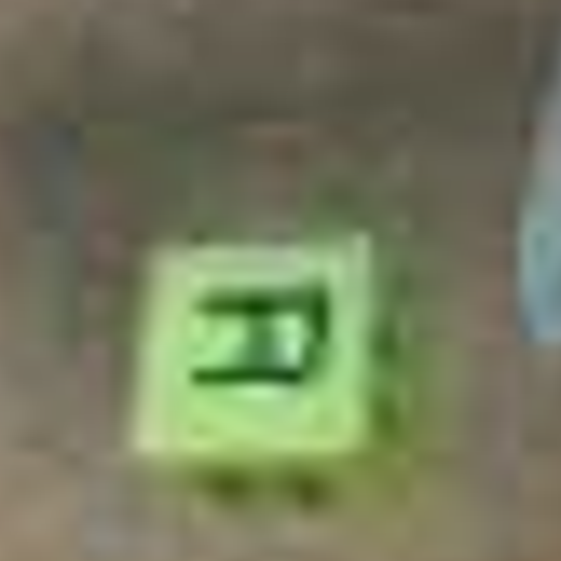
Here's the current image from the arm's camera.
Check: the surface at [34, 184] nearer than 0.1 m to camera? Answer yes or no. no
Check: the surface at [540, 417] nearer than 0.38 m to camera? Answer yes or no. yes
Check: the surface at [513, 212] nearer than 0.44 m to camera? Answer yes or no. yes
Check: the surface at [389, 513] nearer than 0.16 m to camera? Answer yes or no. no
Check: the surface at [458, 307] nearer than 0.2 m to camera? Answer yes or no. no
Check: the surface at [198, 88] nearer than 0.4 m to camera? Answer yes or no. yes
